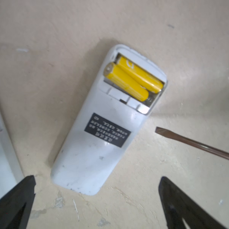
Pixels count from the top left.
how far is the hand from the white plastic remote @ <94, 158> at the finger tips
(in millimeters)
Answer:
28
